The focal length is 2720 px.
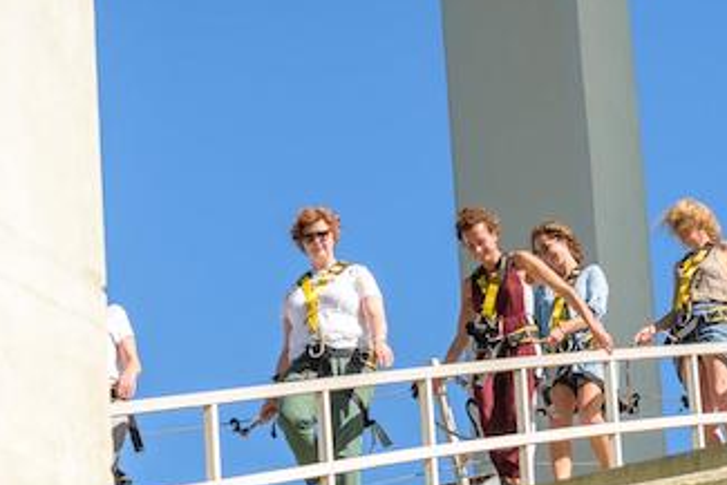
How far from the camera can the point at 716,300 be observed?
13489 mm

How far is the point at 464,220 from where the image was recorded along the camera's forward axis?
41.4 ft

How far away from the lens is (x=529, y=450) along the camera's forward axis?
11.8 m

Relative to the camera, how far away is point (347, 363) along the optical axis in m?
12.4

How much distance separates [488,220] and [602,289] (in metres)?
0.85

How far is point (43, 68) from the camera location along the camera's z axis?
9.74 metres

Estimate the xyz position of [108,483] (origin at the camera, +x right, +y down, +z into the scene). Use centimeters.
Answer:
(-92, 87, 983)

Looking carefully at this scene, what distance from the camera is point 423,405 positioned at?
11.2 meters

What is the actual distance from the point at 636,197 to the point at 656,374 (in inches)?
69.7

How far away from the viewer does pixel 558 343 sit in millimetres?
12743

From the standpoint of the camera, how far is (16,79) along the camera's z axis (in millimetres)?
9545

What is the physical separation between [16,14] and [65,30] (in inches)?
13.2

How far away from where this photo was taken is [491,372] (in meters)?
12.2

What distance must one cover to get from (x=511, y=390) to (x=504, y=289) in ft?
1.60

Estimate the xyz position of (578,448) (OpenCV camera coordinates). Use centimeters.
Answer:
(117, 113, 1481)

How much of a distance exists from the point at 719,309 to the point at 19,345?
16.6 feet

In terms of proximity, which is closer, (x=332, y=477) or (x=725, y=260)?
(x=332, y=477)

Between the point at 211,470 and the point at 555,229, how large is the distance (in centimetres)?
304

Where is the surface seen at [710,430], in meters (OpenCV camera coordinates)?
(1.77, 0.96, 13.81)

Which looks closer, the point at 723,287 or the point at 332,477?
the point at 332,477
